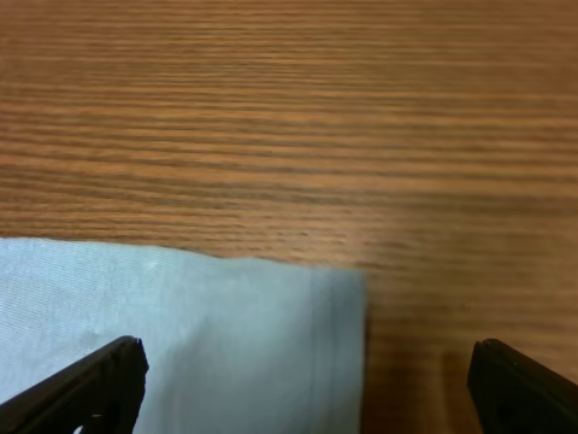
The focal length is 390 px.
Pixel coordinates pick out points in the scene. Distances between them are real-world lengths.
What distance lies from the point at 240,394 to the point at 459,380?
0.220 ft

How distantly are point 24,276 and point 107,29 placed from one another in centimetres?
10.4

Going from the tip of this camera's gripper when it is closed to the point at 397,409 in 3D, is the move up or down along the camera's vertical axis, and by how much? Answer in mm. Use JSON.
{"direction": "down", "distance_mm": 23}

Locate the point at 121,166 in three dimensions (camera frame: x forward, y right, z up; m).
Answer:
(0.147, -0.062, 0.019)

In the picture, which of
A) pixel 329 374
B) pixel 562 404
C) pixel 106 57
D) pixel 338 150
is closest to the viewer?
pixel 562 404

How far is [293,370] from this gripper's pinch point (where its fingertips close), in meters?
0.030

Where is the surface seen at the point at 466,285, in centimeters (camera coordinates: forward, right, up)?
(12.3, 5.7, -2.2)

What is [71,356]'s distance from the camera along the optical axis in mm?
130

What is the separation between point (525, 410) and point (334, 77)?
121mm

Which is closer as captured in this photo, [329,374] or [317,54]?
[329,374]

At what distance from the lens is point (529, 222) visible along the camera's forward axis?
0.413 ft

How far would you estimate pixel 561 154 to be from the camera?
0.131 m

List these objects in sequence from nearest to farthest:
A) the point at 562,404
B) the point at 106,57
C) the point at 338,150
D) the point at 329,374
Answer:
1. the point at 562,404
2. the point at 329,374
3. the point at 338,150
4. the point at 106,57

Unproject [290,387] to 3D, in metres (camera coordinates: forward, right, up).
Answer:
(0.120, 0.001, -0.052)

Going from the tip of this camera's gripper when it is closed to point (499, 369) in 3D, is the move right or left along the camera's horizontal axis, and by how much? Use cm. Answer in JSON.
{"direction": "right", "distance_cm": 4.0}

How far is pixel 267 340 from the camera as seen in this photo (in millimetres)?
125

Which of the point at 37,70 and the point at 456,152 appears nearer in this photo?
the point at 456,152

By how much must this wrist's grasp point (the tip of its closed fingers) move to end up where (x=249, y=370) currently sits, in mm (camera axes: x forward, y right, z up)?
(28, -16, -14)

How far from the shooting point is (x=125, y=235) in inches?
5.50

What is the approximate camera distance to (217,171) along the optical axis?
5.61 inches

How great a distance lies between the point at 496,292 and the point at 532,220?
2.8 centimetres

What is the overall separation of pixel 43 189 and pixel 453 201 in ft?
0.485

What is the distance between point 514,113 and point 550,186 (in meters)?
0.029

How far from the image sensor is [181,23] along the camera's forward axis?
162 millimetres

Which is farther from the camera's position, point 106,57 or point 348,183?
point 106,57

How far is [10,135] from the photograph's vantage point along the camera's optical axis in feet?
0.511

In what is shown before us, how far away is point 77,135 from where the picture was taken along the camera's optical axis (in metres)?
0.153
